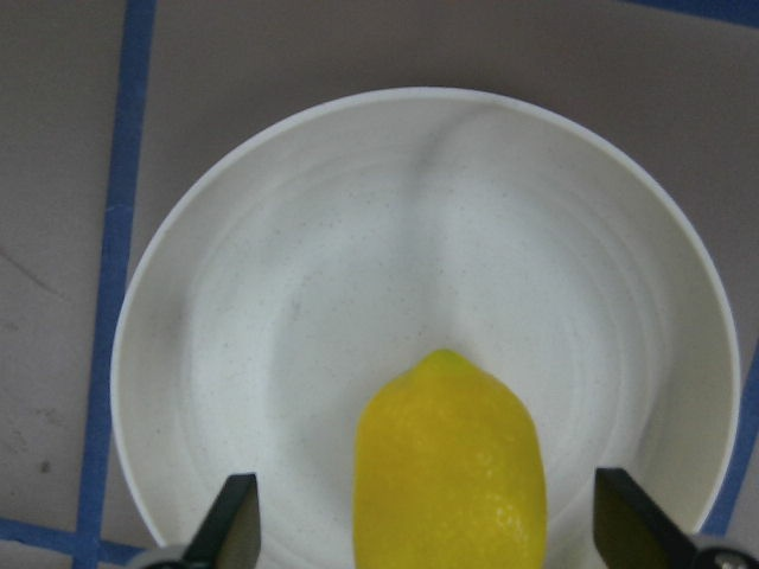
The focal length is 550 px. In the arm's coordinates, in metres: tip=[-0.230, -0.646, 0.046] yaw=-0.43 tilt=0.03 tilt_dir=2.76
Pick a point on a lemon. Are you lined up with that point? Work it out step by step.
Lemon: at (451, 475)
Spot straight below the gripper: (422, 482)
Error right in the picture ≈ 0.007 m
Error up in the picture ≈ 0.010 m
Picture right, in the arm's axes = (cos(yaw), sin(yaw)) = (cos(-0.43), sin(-0.43)) = (0.909, -0.417)
Picture up, in the arm's axes = (-sin(yaw), cos(yaw)) = (0.417, 0.909)
Move = error right × picture right + error up × picture up = 0.007 × (0.909, -0.417) + 0.010 × (0.417, 0.909) = (0.011, 0.006) m
Goal = tip + move = (-0.230, -0.646) + (0.011, 0.006) = (-0.219, -0.640) m
Length of the move = √(0.011² + 0.006²) = 0.013 m
Lined up (within 0.02 m)? 0.013 < 0.02, so yes
